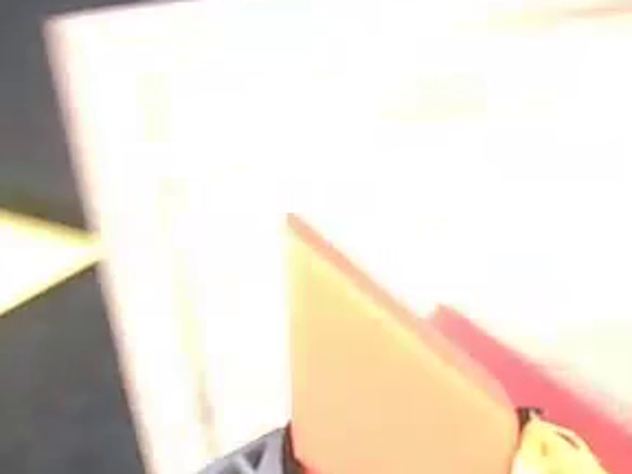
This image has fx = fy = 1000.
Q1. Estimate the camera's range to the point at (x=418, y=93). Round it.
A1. Its depth is about 0.17 m.

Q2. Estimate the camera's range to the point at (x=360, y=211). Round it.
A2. Its depth is about 0.18 m.

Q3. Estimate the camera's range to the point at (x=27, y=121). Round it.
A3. Its depth is about 0.18 m.

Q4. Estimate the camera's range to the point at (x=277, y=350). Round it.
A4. Its depth is about 0.19 m.

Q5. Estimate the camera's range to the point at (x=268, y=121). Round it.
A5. Its depth is about 0.18 m.

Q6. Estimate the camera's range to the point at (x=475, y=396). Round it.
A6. Its depth is about 0.12 m.

